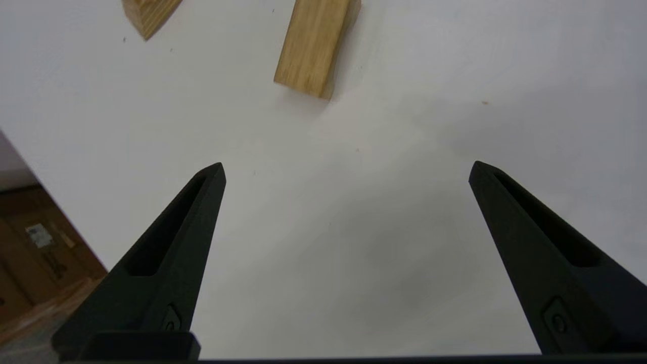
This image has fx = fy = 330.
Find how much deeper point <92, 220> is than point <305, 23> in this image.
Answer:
Approx. 9.7 centimeters.
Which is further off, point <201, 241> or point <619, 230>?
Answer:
Point <619, 230>.
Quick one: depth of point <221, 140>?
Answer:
Approx. 22.8 centimeters.
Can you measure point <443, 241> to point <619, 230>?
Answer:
Approx. 9.6 centimeters.
